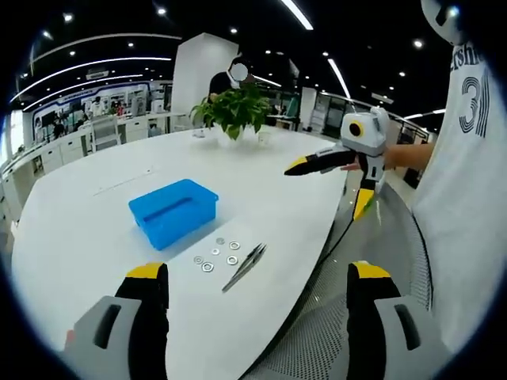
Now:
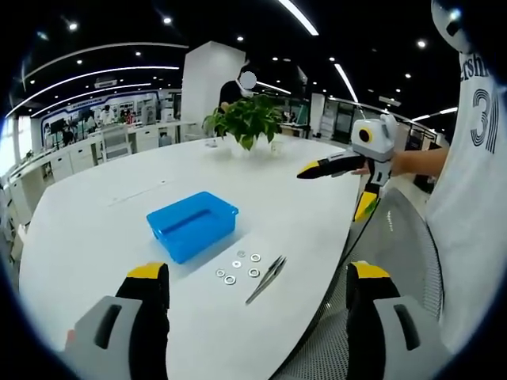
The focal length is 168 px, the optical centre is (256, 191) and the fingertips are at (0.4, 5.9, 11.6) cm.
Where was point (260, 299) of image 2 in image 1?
[237, 287]
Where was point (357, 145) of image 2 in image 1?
[347, 139]
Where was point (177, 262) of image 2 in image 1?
[157, 249]
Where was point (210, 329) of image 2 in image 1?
[186, 317]
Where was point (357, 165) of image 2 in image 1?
[347, 161]
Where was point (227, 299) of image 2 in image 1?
[204, 287]
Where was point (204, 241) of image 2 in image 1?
[184, 228]
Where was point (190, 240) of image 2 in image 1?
[170, 227]
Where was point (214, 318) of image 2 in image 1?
[190, 306]
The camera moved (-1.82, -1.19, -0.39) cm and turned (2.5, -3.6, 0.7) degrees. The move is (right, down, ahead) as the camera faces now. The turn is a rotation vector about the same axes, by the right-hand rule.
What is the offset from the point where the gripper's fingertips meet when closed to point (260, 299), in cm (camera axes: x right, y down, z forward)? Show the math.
Match in image 1: (237, 287)
Lens distortion: too large to triangulate
Estimated depth: about 22.1 cm
Right of the camera: about 0.7 cm
Down from the camera: about 16.8 cm
Offset = (right, down, depth) - fingertips = (0.7, 16.8, 22.1) - (0.4, 5.9, 11.6) = (0.3, 10.9, 10.5) cm
Is that point where the fingertips would close? no
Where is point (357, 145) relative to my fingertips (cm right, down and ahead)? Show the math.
Match in image 1: (347, 139)
Lens distortion: too large to triangulate
Estimated depth: about 25.4 cm
Right of the camera: about 18.3 cm
Down from the camera: about -8.3 cm
Offset = (right, down, depth) - fingertips = (18.3, -8.3, 25.4) - (0.4, 5.9, 11.6) = (17.9, -14.2, 13.8) cm
Is that point where the fingertips would close? no
